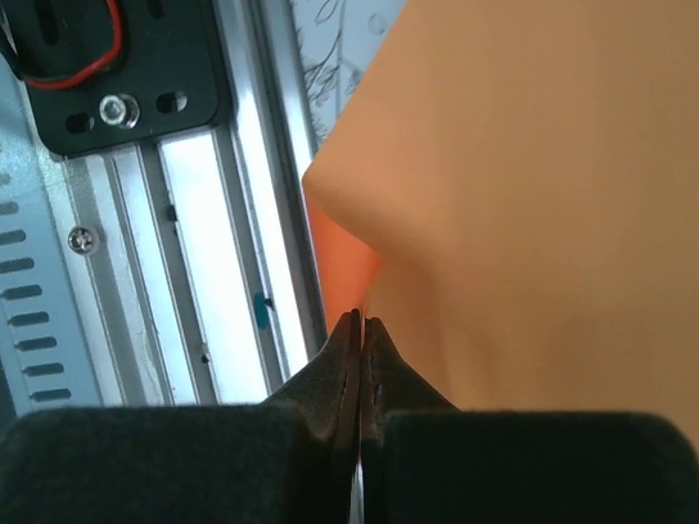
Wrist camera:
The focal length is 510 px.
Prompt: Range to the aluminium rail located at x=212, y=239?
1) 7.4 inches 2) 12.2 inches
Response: 1

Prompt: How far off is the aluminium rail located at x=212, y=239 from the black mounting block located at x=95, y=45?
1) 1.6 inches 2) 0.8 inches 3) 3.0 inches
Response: 3

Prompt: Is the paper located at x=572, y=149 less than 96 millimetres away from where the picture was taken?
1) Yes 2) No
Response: 2

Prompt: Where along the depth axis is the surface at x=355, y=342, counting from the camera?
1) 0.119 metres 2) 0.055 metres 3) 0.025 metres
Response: 1

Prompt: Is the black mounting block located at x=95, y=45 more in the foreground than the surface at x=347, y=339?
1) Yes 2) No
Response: 2

